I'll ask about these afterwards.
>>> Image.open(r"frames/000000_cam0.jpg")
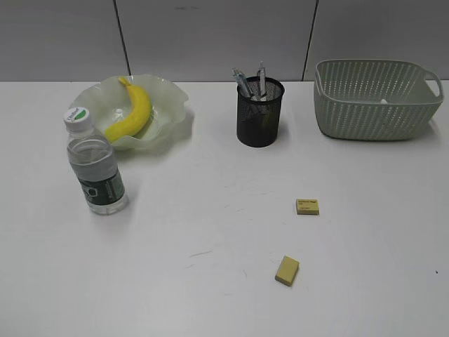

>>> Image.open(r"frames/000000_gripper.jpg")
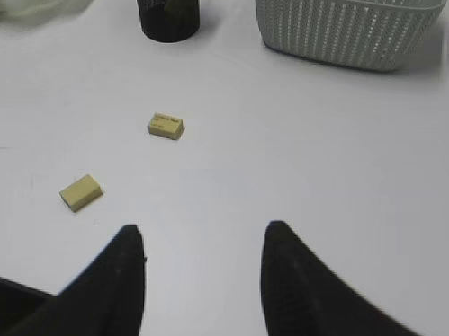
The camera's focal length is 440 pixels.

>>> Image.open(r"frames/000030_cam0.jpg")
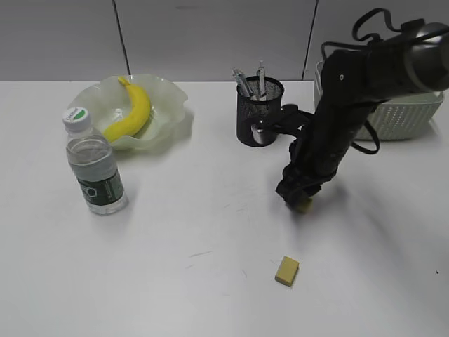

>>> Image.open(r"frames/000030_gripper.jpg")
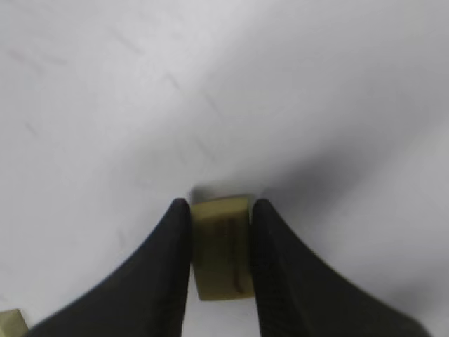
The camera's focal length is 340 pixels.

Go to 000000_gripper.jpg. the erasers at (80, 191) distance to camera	15.4 inches.
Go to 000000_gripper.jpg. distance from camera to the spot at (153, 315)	13.2 inches.
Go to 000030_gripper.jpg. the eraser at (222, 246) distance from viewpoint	4.5 inches.
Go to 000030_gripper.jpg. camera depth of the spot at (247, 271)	4.6 inches.
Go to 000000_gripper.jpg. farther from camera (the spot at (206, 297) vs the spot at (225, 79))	The spot at (225, 79).
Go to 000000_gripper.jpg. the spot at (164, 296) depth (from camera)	13.6 inches.
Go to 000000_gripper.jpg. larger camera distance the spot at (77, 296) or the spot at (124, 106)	The spot at (124, 106).
